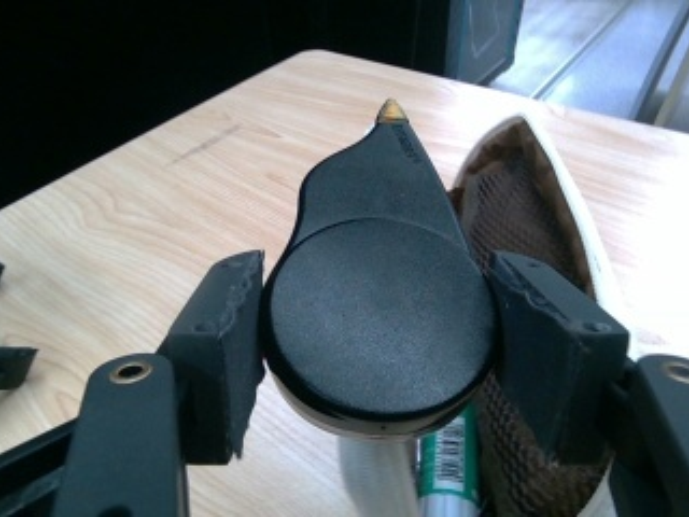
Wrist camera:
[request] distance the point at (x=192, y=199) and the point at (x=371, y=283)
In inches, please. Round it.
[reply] 13
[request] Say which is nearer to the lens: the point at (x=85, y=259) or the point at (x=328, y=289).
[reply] point at (x=328, y=289)
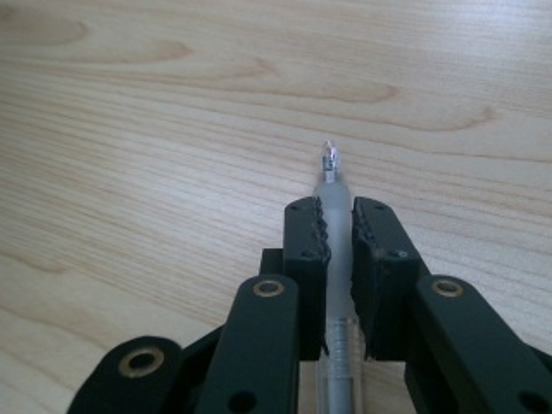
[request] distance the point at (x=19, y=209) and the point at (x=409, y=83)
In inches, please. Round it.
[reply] 6
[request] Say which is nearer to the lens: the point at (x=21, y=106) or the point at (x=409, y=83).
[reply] point at (x=409, y=83)
